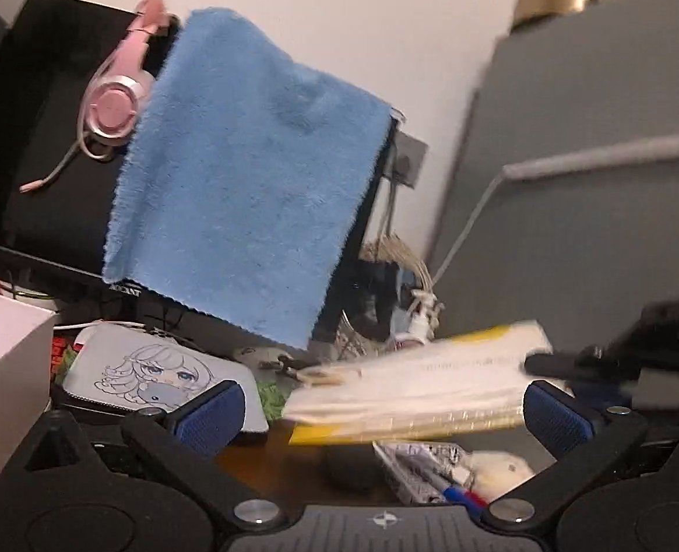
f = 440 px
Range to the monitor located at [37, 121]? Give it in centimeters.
42.1 centimeters.
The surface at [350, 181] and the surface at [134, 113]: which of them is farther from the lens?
The surface at [350, 181].
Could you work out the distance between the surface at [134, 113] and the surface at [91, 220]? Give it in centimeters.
14.2 centimeters.
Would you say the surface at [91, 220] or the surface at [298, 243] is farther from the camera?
The surface at [298, 243].
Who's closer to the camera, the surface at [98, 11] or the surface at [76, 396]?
The surface at [76, 396].
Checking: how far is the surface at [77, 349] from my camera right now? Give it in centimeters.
42.1 centimeters.
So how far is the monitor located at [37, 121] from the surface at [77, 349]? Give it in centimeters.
28.5 centimeters.
